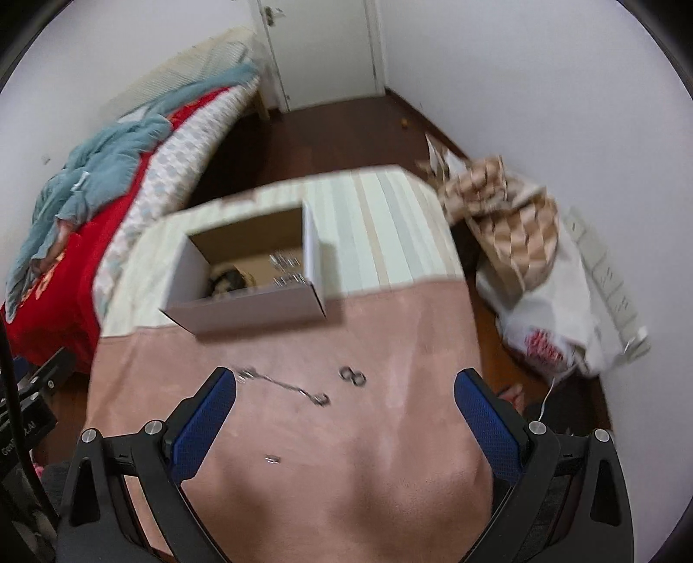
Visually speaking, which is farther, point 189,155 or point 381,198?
point 189,155

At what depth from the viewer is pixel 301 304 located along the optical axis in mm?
273

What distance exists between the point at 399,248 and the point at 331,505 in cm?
30.7

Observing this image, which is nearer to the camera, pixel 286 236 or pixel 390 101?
pixel 286 236

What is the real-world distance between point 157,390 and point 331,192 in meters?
0.40

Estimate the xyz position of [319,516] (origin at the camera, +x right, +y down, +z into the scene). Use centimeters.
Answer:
(-2.3, 20.9, 18.6)

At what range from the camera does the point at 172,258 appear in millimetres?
395

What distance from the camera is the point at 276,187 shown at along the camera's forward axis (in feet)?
1.48

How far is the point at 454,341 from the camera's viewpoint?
264 mm

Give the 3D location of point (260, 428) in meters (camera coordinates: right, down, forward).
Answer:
(-0.086, 0.138, 0.240)

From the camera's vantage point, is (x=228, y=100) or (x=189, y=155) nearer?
(x=189, y=155)

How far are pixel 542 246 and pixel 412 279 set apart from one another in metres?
0.49

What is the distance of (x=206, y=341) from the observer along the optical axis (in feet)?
1.00

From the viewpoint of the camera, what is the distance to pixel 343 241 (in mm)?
357

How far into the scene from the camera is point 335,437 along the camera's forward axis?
0.23 metres

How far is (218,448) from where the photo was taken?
23.0cm

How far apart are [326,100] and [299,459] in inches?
99.45

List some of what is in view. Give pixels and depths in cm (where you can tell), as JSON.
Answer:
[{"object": "pink cloth", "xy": [390, 433], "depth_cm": 22.4}, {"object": "open cardboard box", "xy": [251, 309], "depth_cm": 26.9}, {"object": "thin silver chain", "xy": [282, 385]}]
